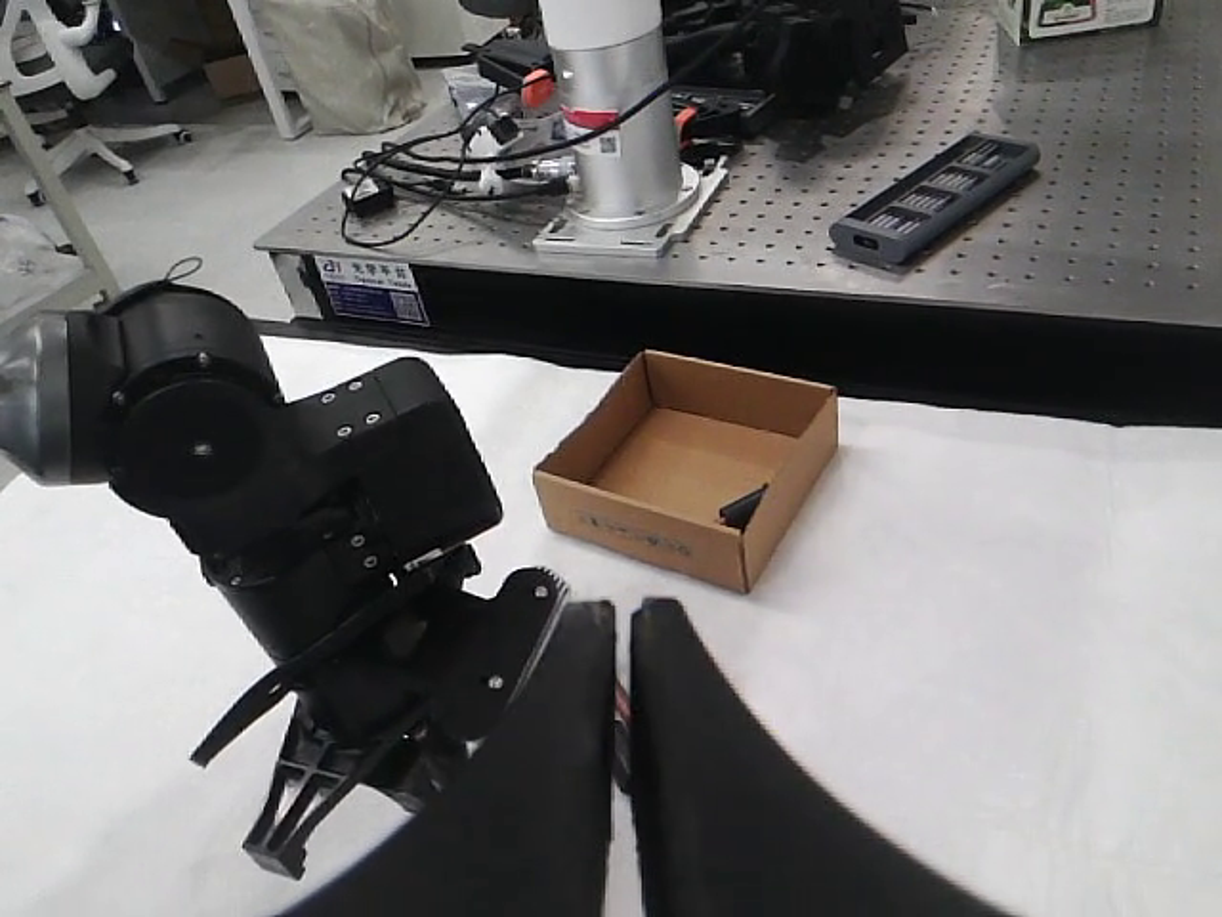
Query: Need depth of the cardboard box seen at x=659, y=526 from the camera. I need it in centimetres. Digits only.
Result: 55.0
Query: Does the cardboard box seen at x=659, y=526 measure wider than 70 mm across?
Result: Yes
